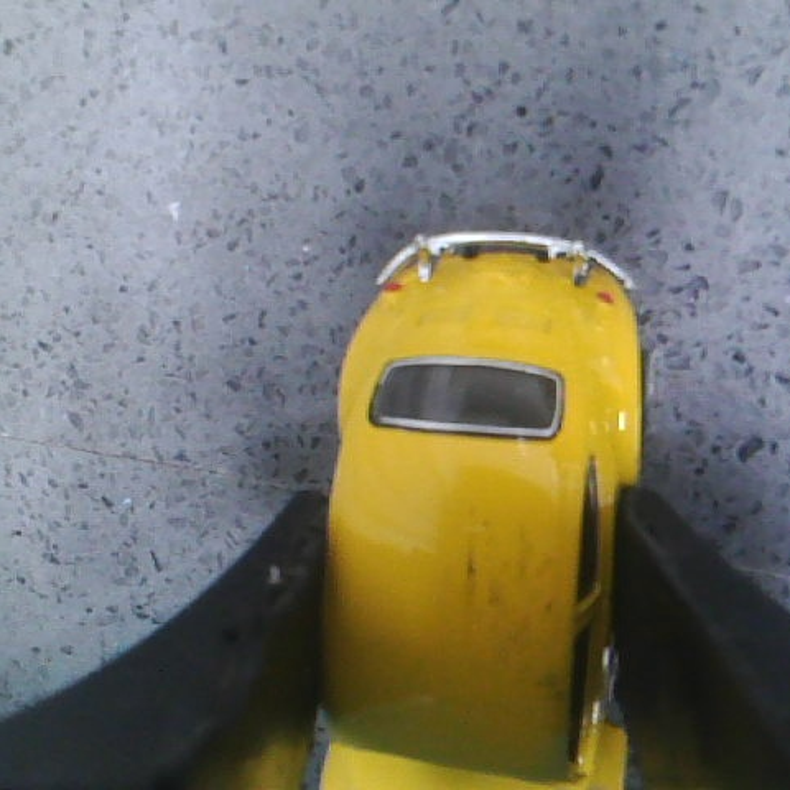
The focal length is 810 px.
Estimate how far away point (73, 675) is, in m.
0.166
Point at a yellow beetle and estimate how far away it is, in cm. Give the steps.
Location: (489, 402)
Edges: (331, 506), (612, 521)
Size in the image = √((612 - 331)² + (521 - 506)²) = 281 px
Physical size ≈ 3.5 cm
Depth = focal length × physical size / size in the image = 810 × 3.5 / 281 = 10.1 cm
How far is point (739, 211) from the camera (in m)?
0.124
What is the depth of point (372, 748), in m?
0.099
